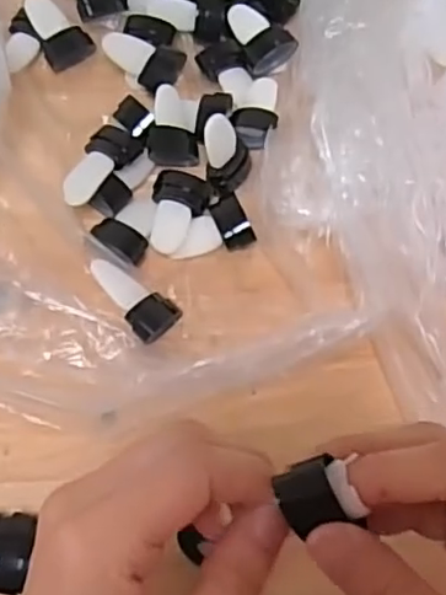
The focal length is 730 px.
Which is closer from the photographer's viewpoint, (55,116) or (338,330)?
(338,330)

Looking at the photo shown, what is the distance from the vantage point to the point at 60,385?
0.372 metres

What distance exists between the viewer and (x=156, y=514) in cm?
20.7

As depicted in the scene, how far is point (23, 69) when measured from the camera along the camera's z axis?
0.467 meters

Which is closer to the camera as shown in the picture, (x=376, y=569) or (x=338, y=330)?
(x=376, y=569)

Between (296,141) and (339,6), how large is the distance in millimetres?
75

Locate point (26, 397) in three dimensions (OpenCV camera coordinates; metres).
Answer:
(-0.099, 0.050, 0.369)

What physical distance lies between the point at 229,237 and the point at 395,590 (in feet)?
0.760

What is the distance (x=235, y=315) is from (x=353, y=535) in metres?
0.193

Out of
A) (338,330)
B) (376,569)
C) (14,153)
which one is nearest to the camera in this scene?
(376,569)

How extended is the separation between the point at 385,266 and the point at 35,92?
24.8 cm

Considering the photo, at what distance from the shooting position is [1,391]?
368 mm

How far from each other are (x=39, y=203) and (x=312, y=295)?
168 millimetres

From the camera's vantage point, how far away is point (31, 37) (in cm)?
47.9

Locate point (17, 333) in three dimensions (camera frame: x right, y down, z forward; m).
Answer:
(-0.107, 0.019, 0.378)

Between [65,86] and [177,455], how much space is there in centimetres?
31.8

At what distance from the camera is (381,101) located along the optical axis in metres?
0.400

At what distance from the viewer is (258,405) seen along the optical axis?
38.2cm

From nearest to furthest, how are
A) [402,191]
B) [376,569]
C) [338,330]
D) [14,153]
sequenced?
1. [376,569]
2. [338,330]
3. [402,191]
4. [14,153]

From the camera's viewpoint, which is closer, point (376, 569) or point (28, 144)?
point (376, 569)

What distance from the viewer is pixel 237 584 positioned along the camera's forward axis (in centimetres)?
22.0

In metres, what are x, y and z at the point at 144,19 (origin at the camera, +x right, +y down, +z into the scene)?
(-0.053, -0.187, 0.474)

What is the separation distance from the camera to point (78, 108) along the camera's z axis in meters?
0.458
